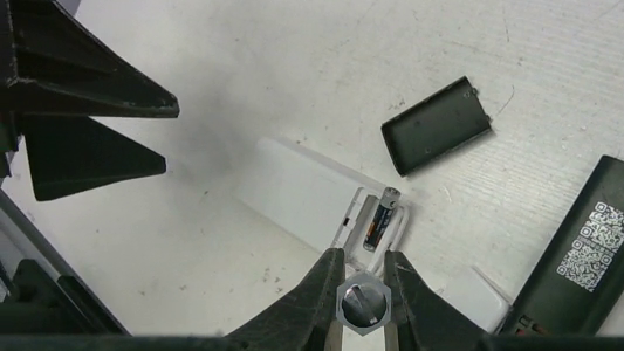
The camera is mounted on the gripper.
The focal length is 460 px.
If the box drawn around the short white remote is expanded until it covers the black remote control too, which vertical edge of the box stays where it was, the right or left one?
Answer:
left
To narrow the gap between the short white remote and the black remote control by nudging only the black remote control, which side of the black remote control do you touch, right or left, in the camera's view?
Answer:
right
